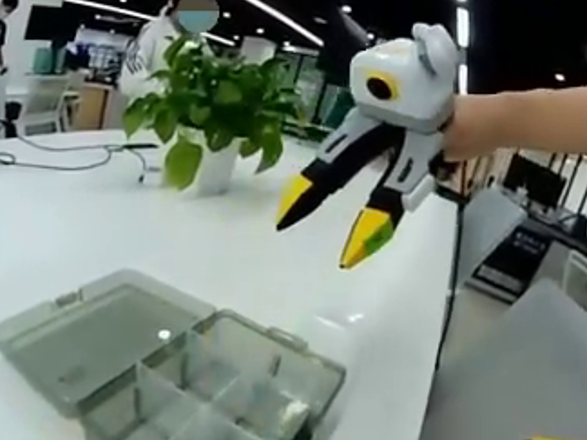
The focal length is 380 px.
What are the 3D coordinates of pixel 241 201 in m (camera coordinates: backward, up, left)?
(-0.765, 0.038, 0.103)

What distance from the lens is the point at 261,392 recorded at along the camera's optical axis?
0.28 m

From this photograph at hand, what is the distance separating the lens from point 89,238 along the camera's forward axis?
45.5cm

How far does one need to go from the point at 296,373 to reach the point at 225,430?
10.3cm

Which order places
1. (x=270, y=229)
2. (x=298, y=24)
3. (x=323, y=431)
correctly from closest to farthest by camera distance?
1. (x=323, y=431)
2. (x=270, y=229)
3. (x=298, y=24)

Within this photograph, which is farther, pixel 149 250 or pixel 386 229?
pixel 149 250

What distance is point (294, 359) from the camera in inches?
11.20

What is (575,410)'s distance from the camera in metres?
0.19

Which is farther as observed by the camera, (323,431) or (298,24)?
(298,24)

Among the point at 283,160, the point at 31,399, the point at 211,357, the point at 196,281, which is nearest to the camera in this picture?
the point at 31,399

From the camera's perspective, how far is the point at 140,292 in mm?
333

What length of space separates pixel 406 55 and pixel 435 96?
0.04 metres

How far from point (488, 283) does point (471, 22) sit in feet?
10.98

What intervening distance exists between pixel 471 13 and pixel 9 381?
5.12 metres

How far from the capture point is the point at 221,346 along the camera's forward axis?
0.997 feet

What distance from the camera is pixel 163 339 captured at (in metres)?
0.28

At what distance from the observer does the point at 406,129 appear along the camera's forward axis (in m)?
0.30

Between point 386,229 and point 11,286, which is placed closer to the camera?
point 386,229

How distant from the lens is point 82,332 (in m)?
0.26

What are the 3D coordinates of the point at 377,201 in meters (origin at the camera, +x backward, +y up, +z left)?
(-0.281, 0.014, -0.063)

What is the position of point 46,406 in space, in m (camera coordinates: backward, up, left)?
(-0.203, -0.123, 0.177)

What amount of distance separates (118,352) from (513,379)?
32.2cm

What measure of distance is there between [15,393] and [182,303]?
0.551ft
